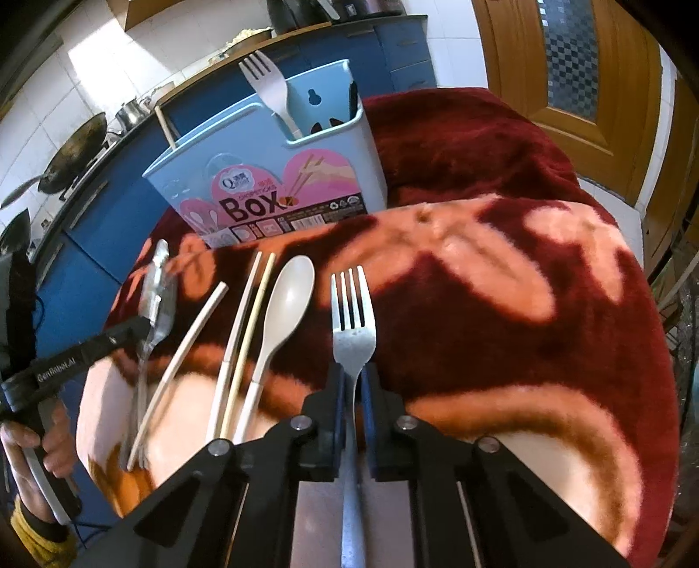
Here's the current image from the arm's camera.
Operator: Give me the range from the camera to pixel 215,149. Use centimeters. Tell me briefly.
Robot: Pixel 215,149 lies at roughly 14.3 cm from the camera.
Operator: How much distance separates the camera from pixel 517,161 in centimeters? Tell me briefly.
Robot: Pixel 517,161 is at a depth of 17.5 cm.
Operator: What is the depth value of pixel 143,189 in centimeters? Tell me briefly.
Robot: The distance from the camera to pixel 143,189 is 47.3 cm.
